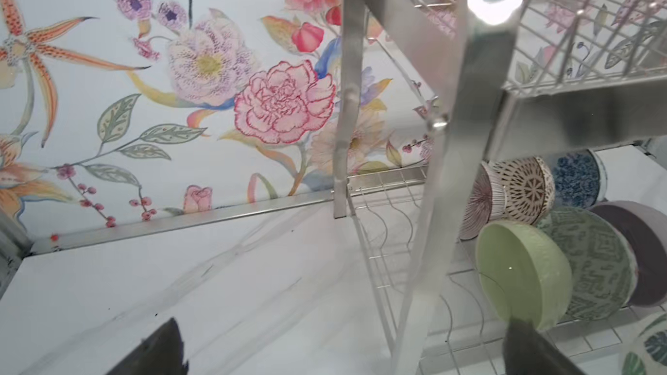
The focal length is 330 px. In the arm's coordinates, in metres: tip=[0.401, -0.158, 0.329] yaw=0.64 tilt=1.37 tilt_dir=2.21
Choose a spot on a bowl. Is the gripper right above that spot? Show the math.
Bowl: at (525, 274)
Spot straight below the gripper: below the picture
Error right in the picture ≈ 0.190 m
Error up in the picture ≈ 0.149 m
Picture right, in the arm's axes = (cos(yaw), sin(yaw)) = (cos(0.64), sin(0.64)) = (0.802, 0.597)
Picture up, in the arm's axes = (-sin(yaw), cos(yaw)) = (-0.597, 0.802)
Move = error right * picture right + error up * picture up = 0.190 * (0.802, 0.597) + 0.149 * (-0.597, 0.802) = (0.063, 0.233) m
Target = tip + move = (0.401, -0.158) + (0.063, 0.233) = (0.464, 0.075) m
Distance to move = sqrt(0.063^2 + 0.233^2) = 0.241 m
Lined up (within 0.02 m)? 0.241 >= 0.02, so no
